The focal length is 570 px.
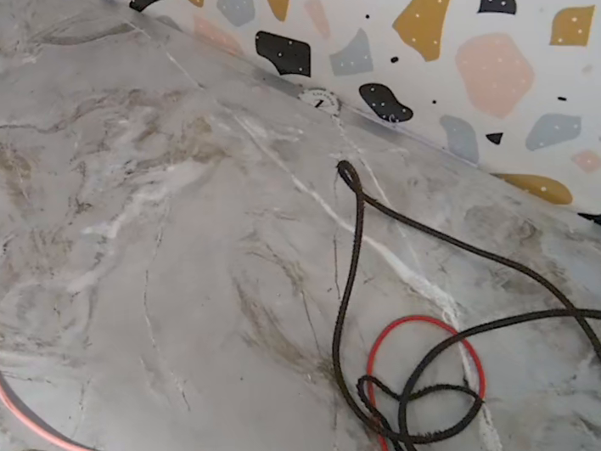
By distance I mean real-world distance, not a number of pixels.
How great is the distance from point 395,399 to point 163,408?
144 millimetres

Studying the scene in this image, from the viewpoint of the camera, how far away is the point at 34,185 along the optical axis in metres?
0.414

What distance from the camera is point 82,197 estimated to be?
0.415 metres

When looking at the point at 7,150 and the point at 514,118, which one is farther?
the point at 514,118

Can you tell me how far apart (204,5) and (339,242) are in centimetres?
26.2

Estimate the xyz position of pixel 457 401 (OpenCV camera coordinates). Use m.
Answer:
(0.095, 0.104, 0.368)

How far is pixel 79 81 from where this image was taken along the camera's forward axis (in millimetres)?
486

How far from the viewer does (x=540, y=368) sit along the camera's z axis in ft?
1.288

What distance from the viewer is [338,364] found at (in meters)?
0.364

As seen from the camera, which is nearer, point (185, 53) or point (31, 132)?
point (31, 132)

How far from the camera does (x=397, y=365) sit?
37.6 centimetres

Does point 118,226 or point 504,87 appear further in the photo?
point 504,87

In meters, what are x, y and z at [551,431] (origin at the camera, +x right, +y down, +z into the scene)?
(0.149, 0.120, 0.367)

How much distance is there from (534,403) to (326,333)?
133 millimetres

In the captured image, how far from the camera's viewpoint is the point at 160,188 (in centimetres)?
43.1

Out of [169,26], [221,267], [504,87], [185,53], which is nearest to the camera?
[221,267]

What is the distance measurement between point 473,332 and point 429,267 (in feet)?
0.193

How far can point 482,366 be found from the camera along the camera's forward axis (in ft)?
1.266

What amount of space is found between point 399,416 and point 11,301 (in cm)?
25.8

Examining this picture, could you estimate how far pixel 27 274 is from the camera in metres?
0.370

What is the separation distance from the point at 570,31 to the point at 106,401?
1.242 feet

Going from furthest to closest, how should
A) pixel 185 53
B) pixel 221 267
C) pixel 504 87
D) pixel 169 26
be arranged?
pixel 169 26
pixel 185 53
pixel 504 87
pixel 221 267

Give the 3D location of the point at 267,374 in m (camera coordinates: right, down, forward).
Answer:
(-0.022, 0.090, 0.357)
